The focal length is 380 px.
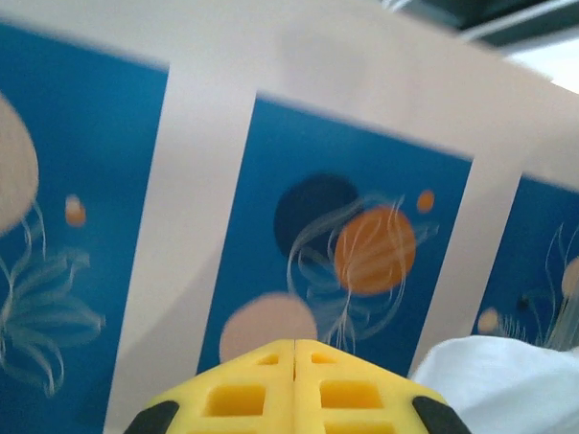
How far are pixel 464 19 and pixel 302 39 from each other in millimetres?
3435

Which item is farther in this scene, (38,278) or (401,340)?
(401,340)

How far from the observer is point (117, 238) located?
1.731 ft

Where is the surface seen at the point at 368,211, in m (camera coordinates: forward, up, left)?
(0.638, 0.010, -0.134)

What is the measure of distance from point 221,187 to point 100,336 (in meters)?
0.28

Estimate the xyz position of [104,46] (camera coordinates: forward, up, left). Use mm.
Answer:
(474, 216, 235)

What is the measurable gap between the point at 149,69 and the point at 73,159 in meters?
0.15

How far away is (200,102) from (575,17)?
3256mm

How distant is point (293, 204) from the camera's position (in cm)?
59.6

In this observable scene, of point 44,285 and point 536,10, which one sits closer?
point 44,285

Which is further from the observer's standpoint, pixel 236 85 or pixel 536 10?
pixel 536 10

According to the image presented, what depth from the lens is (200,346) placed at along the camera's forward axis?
0.60 m

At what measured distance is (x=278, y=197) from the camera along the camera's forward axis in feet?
1.92

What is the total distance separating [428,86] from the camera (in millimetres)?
625

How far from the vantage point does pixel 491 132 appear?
68.2 cm

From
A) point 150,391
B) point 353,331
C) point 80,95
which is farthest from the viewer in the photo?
point 353,331

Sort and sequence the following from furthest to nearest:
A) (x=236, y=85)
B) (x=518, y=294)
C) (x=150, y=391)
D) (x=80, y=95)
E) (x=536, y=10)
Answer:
1. (x=536, y=10)
2. (x=518, y=294)
3. (x=150, y=391)
4. (x=236, y=85)
5. (x=80, y=95)

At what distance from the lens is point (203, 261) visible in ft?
1.88

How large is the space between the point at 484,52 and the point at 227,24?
0.44 m

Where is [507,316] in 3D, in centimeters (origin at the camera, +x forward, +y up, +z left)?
(79.3, -21.2, -46.4)

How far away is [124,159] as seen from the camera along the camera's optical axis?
0.51 m

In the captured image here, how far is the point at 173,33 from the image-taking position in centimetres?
49.4

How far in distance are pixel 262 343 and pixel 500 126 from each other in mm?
577
